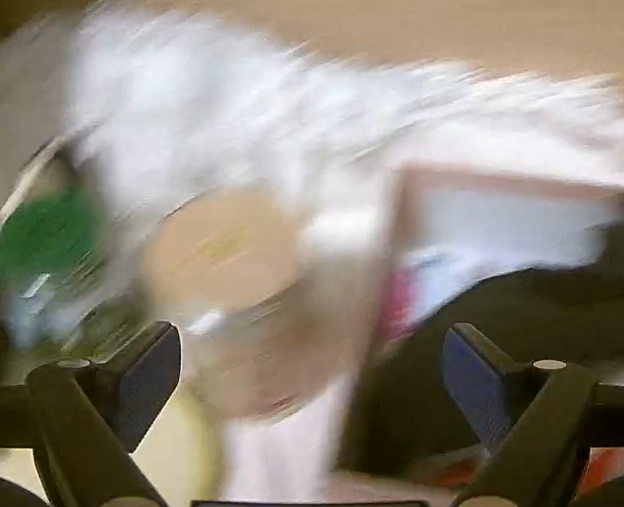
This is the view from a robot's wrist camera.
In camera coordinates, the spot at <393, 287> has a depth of 13.0 in.
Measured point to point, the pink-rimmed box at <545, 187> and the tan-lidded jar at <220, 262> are 7.7 in apart.
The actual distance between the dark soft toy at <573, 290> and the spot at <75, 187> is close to 11.5 in.
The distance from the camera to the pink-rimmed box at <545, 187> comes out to 13.2 in.
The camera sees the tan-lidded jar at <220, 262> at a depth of 10.1 in.
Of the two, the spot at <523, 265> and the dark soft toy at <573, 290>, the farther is the spot at <523, 265>.
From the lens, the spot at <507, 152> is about 14.3 in away.
